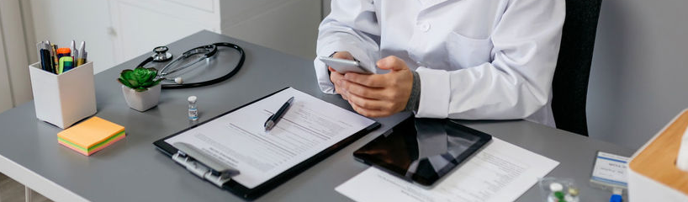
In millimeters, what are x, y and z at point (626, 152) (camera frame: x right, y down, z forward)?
(439, 81, 1062)

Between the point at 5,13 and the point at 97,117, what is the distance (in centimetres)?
152

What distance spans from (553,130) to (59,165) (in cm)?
78

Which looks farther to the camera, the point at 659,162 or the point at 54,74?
the point at 54,74

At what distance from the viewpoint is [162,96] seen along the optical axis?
1.24 meters

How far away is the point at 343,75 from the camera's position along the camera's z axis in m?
1.19

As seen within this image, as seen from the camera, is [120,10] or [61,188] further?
[120,10]

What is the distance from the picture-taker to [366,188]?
96 cm

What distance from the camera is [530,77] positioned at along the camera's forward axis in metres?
1.20

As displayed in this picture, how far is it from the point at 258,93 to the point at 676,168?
0.73m

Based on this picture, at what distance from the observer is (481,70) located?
121cm

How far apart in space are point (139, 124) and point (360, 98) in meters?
0.37

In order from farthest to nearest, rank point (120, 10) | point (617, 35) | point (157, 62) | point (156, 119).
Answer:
point (120, 10) > point (617, 35) > point (157, 62) > point (156, 119)

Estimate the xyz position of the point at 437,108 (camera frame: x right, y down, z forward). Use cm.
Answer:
(16, 1, 114)

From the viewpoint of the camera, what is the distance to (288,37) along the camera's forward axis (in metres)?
2.31

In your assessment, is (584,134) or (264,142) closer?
(264,142)

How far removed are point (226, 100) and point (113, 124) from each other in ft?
0.70

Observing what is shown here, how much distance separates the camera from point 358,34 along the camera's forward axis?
1.45 meters

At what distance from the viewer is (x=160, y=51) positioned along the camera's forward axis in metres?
1.38

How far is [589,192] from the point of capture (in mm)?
956

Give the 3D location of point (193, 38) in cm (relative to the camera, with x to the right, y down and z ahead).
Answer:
(-34, -14, 152)

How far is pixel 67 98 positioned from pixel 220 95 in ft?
0.88

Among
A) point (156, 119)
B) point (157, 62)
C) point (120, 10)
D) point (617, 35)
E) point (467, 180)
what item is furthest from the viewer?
point (120, 10)
